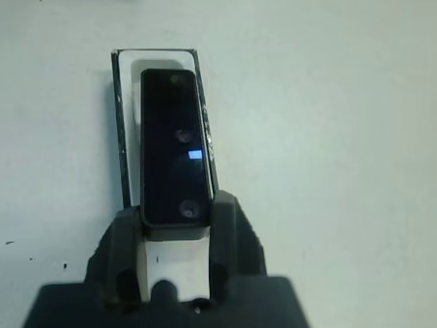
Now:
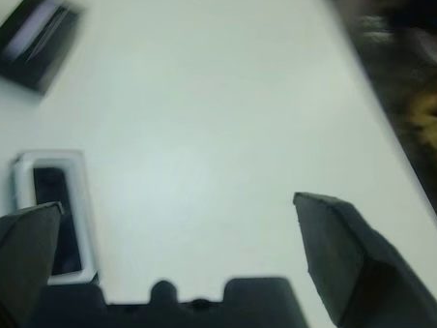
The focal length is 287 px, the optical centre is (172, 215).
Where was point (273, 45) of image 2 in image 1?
out of view
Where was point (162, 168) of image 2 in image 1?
[306, 79]
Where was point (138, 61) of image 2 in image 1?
out of view
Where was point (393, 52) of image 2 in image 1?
out of view
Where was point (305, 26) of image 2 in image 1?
out of view
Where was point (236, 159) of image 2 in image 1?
[418, 65]
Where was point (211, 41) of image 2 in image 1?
out of view
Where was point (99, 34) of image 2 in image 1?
out of view
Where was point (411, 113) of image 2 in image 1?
out of view
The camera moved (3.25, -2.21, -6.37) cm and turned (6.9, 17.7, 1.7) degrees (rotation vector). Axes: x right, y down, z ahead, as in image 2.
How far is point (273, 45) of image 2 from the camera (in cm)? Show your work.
Match in image 1: out of view, so can't triangulate
Depth by eye ~ 43.7 cm
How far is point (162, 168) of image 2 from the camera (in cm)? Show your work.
Match in image 1: (306, 79)
Lens distortion: small
With the camera's turn undone = (306, 79) rotated by (-6.9, -17.7, -1.7) degrees = (202, 126)
Shift in y = 126 - 168 = -42 px
Pixels from centre = 126 - 215 = -89 px
Depth = (focal length * move down - pixels from centre * move ahead) / shift = (287 * (-2.21) - (-89) * (-6.37)) / (-42) = (-634.27 - 566.93) / (-42) = -1201.2 / (-42) = 28.6 cm
